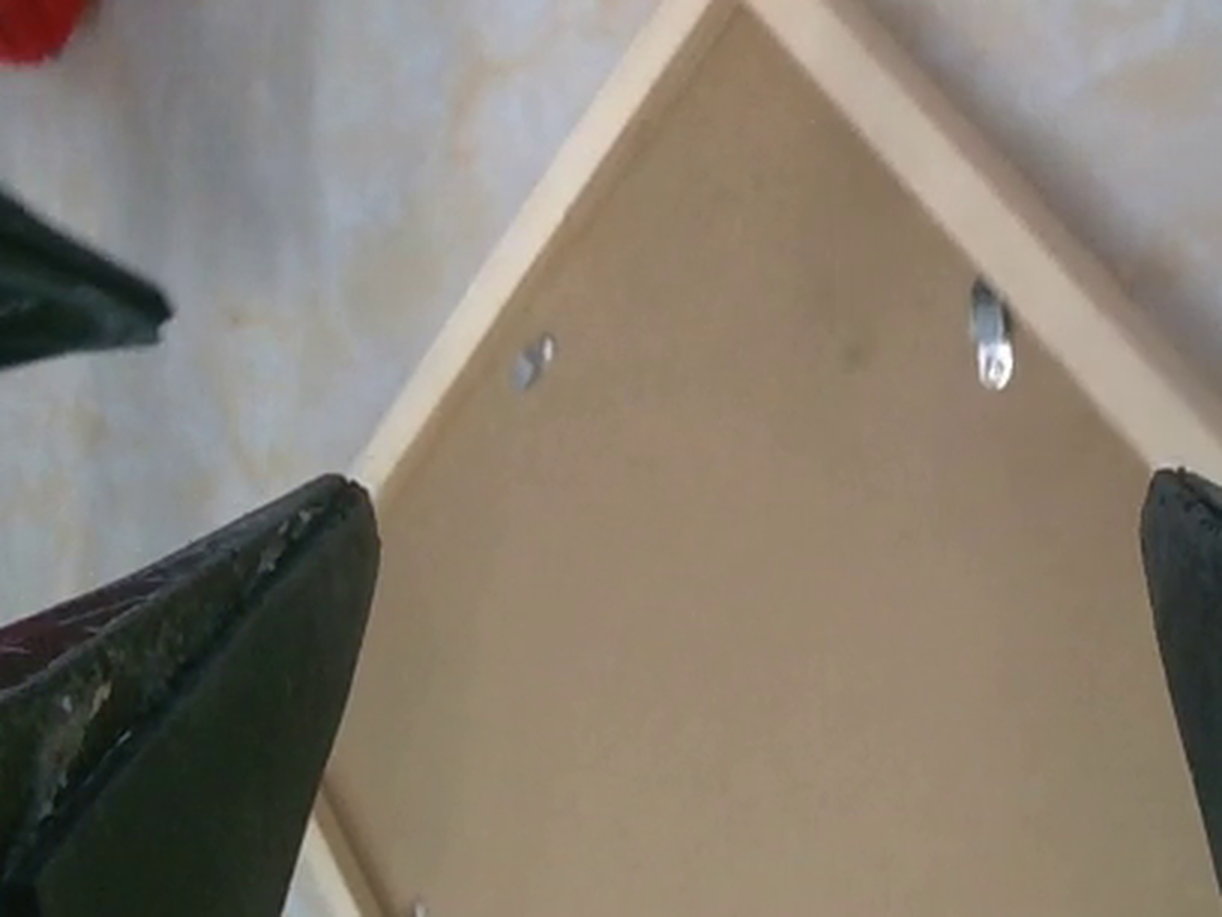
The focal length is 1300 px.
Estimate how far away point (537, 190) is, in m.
0.370
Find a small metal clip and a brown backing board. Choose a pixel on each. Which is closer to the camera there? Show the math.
Small metal clip: at (989, 319), depth ≈ 29.7 cm
Brown backing board: at (759, 774), depth ≈ 34.3 cm
Depths: 29.7 < 34.3
Closer: small metal clip
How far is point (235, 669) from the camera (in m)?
0.109
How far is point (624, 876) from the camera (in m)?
0.372
